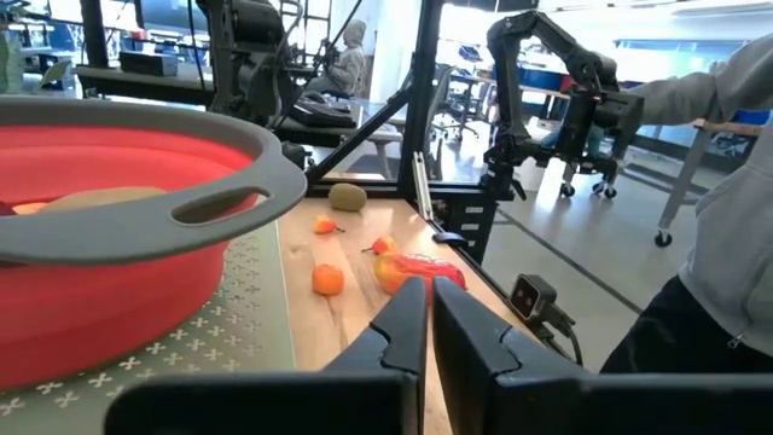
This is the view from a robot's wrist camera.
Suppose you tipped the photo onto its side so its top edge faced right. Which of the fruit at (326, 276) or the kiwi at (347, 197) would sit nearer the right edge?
The kiwi

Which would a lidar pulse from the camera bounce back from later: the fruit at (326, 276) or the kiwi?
The kiwi

